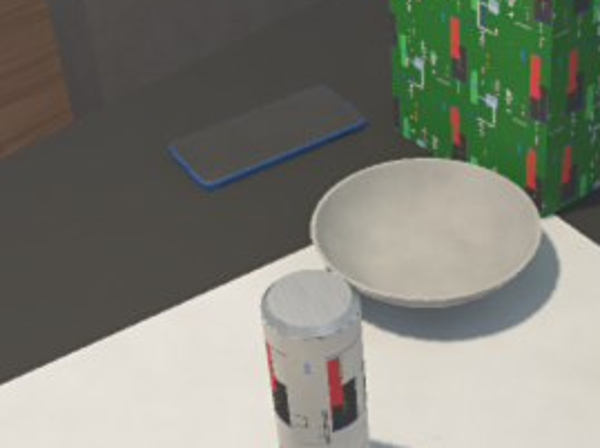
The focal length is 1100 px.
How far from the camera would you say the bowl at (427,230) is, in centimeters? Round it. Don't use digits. Eighty-three centimetres
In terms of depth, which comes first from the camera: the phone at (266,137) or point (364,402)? Point (364,402)
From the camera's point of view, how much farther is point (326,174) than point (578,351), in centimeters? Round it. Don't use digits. Seventeen centimetres
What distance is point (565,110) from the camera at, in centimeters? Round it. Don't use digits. Seventy-nine centimetres
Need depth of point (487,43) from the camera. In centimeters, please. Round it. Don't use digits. Eighty centimetres
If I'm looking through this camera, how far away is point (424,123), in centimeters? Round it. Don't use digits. Ninety-one centimetres
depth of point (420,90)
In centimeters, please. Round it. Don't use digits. Eighty-nine centimetres
